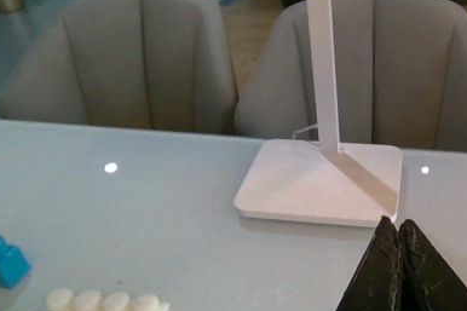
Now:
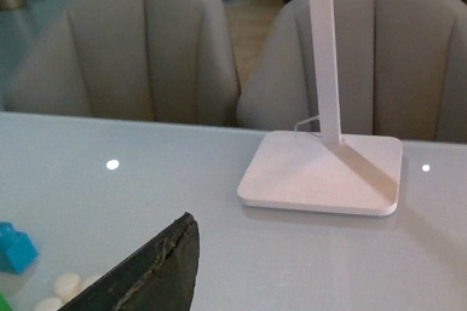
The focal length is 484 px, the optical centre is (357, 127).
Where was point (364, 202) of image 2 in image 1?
[363, 213]
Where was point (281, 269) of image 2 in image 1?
[278, 282]
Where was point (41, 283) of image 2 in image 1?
[33, 298]
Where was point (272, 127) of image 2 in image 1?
[270, 135]
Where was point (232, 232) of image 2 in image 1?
[229, 245]
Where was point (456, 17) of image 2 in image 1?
[456, 23]
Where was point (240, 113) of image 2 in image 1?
[237, 120]
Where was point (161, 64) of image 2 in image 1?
[158, 70]
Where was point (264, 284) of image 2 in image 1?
[261, 299]
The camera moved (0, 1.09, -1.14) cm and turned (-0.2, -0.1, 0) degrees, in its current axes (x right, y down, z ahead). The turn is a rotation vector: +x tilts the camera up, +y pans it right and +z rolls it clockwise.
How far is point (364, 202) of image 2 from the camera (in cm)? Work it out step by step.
Match in image 1: (363, 213)
Lens distortion: small
Without the rotation = (363, 213) rotated by (0.2, 0.1, 0) degrees = (364, 211)
Disparity in y = 211 − 202 = 9 px, too small to triangulate
Depth by eye ≈ 64.8 cm
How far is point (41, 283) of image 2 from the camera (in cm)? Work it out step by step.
Match in image 1: (33, 298)
Lens distortion: small
Without the rotation = (33, 298) rotated by (0.2, 0.1, 0) degrees = (35, 296)
Disparity in y = 296 − 283 = 13 px
Pixels from centre = 296 − 127 = 169 px
Depth = (focal length × move down − pixels from centre × move ahead) ÷ disparity = (484 × 1.09 − 169 × (-1.14)) ÷ 13 = (527.56 − (-192.66)) ÷ 13 = 720.22 ÷ 13 = 55.4 cm
